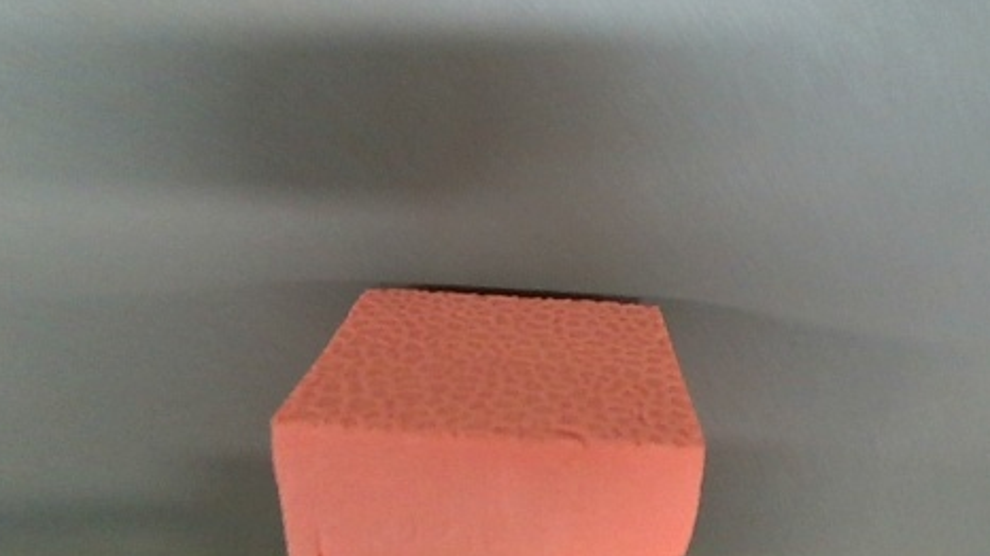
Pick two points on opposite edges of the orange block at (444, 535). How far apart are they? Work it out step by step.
True size ≈ 5.7 cm
Edge pixels: (285, 525), (685, 552)
Size in pixels = √((685 - 285)² + (552 - 525)²) = 401 px
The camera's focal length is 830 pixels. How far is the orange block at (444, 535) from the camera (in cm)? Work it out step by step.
Distance = focal length × true size / size in pixels = 830 × 5.7 / 401 = 11.8 cm
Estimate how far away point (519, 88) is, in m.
0.161
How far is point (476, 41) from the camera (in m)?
0.159
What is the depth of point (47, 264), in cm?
17.3
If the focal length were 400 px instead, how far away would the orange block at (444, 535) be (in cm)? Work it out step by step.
Distance = focal length × true size / size in pixels = 400 × 5.7 / 401 = 5.7 cm
